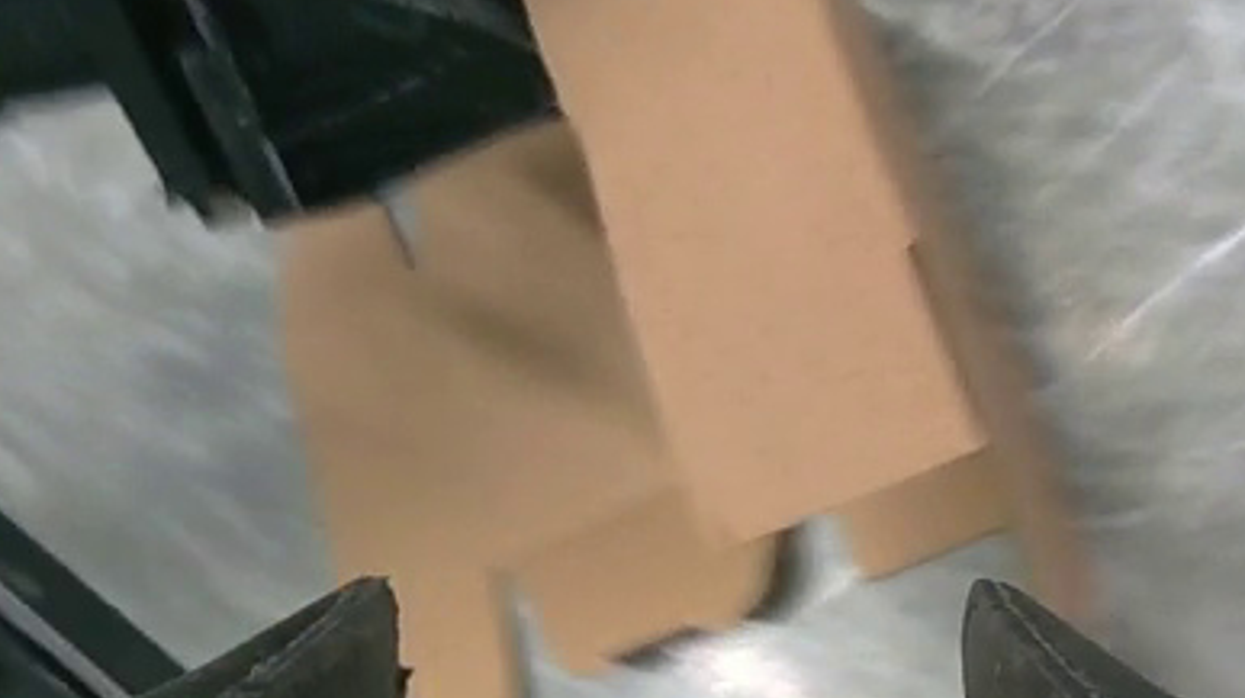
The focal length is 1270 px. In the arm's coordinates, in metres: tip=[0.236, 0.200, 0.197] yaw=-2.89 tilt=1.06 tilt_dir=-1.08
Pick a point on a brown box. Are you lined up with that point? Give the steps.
Brown box: pixel (686, 326)
Spot straight below the gripper: (1000, 617)
Error right in the image: about -0.037 m
Error up in the image: about 0.056 m
Image right, in the arm's axes = (cos(yaw), sin(yaw)) = (cos(-2.89), sin(-2.89)) = (-0.969, -0.249)
Image up, in the arm's axes = (-sin(yaw), cos(yaw)) = (0.249, -0.969)
Move = error right * image right + error up * image up = -0.037 * (-0.969, -0.249) + 0.056 * (0.249, -0.969) = (0.050, -0.045) m
Goal = tip + move = (0.236, 0.200) + (0.050, -0.045) = (0.286, 0.155) m
Length of the move = sqrt(0.050^2 + (-0.045)^2) = 0.067 m
Lined up (within 0.02 m)? 0.067 >= 0.02, so no
